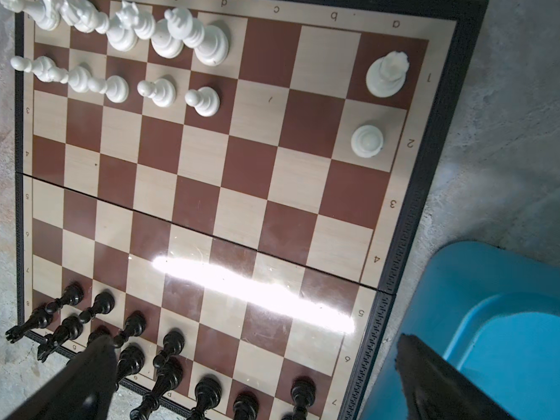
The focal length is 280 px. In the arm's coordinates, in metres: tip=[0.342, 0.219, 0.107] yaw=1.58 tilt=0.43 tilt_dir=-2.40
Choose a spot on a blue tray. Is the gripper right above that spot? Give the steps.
Blue tray: pixel (494, 273)
Going straight down, the gripper lands at: (291, 257)
Gap right in the image ≈ 0.093 m
Gap up in the image ≈ 0.011 m (measured parallel to the ground, though from here the point appears below the landing spot)
Image right, in the arm's axes = (cos(yaw), sin(yaw)) = (cos(1.58), sin(1.58)) = (-0.009, 1.000)
Image up, in the arm's axes = (-sin(yaw), cos(yaw)) = (-1.000, -0.009)
Move = gap right · image right + gap up · image up = 0.093 · (-0.009, 1.000) + 0.011 · (-1.000, -0.009) = (-0.012, 0.093) m
Target = tip + move = (0.342, 0.219) + (-0.012, 0.093) = (0.330, 0.312) m
Distance to move = √((-0.012)² + 0.093²) = 0.094 m
Lined up (within 0.02 m)? 0.094 ≥ 0.02, so no
